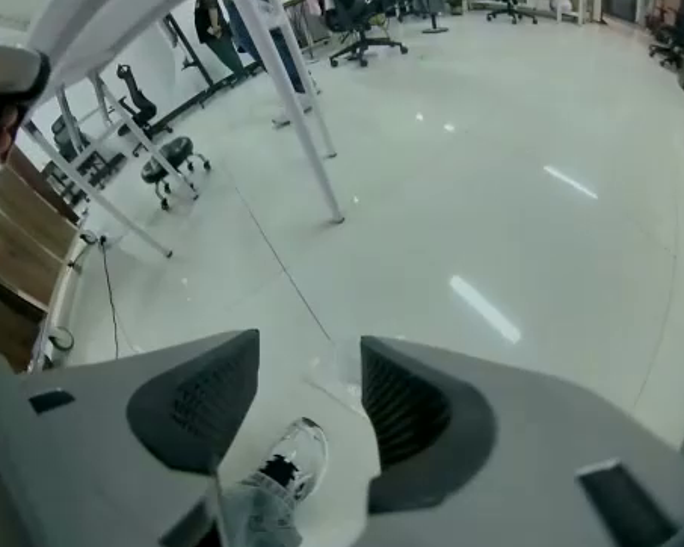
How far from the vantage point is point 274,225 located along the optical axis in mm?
671

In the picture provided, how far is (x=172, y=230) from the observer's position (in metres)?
0.821

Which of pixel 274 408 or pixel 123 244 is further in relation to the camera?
pixel 123 244

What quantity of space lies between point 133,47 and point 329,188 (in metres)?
4.239

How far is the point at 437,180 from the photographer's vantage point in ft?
1.970

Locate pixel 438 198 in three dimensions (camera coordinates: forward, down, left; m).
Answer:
(0.570, -0.189, -0.261)

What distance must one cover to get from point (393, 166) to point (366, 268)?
14.44 inches

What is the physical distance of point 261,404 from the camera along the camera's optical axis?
0.438 m

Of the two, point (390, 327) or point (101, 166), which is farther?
point (101, 166)

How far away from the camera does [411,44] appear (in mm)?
1379

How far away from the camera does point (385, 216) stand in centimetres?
58.5

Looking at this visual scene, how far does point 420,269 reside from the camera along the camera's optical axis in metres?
0.498

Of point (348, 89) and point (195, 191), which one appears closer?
point (195, 191)

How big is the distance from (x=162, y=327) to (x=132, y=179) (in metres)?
1.998

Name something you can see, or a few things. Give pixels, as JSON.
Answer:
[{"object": "shoe", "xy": [283, 466]}]

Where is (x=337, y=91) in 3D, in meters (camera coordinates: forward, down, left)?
(1.115, -1.095, -0.002)

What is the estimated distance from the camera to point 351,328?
18.74 inches

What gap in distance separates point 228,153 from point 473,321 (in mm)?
1316
